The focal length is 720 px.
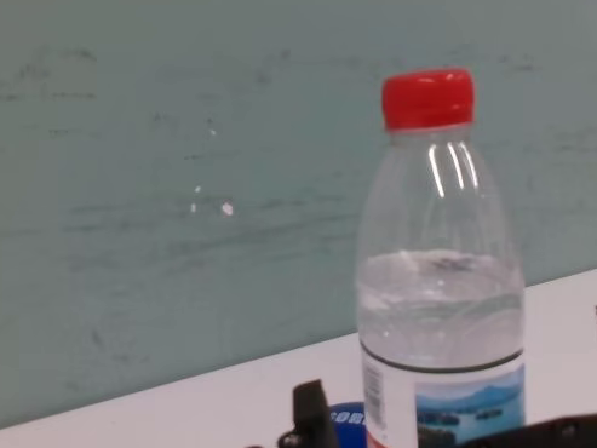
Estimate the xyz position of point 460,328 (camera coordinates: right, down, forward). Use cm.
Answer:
(5.7, 3.7, 25.5)

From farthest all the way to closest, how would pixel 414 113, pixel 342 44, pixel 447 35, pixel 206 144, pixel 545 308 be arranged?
pixel 545 308
pixel 447 35
pixel 342 44
pixel 206 144
pixel 414 113

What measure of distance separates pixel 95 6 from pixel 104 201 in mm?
127

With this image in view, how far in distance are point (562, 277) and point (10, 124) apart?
522 mm

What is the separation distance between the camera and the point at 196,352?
0.552 meters

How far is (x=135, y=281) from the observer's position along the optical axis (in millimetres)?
519

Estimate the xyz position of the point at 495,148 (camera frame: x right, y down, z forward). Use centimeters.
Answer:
(17.5, -6.7, 64.9)

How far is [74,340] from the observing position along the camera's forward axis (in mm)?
507

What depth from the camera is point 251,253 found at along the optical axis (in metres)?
0.557

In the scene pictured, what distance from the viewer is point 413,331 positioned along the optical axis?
0.258 meters

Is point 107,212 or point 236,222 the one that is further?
point 236,222

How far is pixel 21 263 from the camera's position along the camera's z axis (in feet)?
1.580

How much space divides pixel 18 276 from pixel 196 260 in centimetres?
12.2

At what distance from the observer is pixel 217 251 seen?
1.783 ft

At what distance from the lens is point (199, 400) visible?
514mm

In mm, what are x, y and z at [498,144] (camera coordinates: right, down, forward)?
(178, -71, 650)

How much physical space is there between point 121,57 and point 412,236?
0.298m

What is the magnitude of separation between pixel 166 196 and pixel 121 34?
113mm

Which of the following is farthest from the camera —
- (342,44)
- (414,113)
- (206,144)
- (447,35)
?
(447,35)

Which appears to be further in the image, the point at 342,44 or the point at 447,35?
the point at 447,35

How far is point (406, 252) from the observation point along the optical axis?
0.857 ft

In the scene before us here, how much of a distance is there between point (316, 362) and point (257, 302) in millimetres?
66

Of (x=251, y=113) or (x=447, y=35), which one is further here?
(x=447, y=35)
